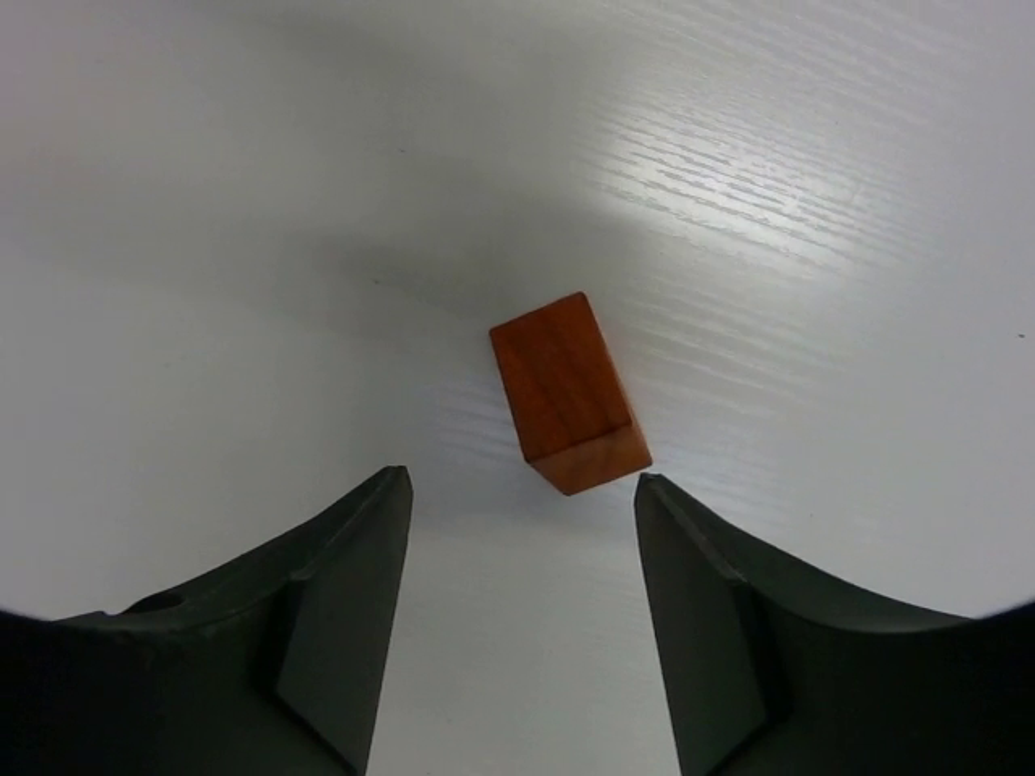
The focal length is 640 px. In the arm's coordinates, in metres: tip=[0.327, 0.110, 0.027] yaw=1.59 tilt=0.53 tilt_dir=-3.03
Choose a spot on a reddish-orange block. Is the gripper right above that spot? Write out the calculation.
Reddish-orange block: pixel (579, 435)
Where the gripper would land: (520, 461)
Offset right in the image ~ 0.015 m
Offset up in the image ~ 0.008 m
Image right, in the arm's axes = (cos(yaw), sin(yaw)) = (cos(1.59), sin(1.59)) = (-0.019, 1.000)
Image up, in the arm's axes = (-sin(yaw), cos(yaw)) = (-1.000, -0.019)
Move = offset right * image right + offset up * image up = 0.015 * (-0.019, 1.000) + 0.008 * (-1.000, -0.019) = (-0.008, 0.015) m
Target = tip + move = (0.327, 0.110) + (-0.008, 0.015) = (0.319, 0.125) m
Length of the move = sqrt((-0.008)**2 + 0.015**2) = 0.017 m
Lined up (within 0.02 m)? 0.017 < 0.02, so yes
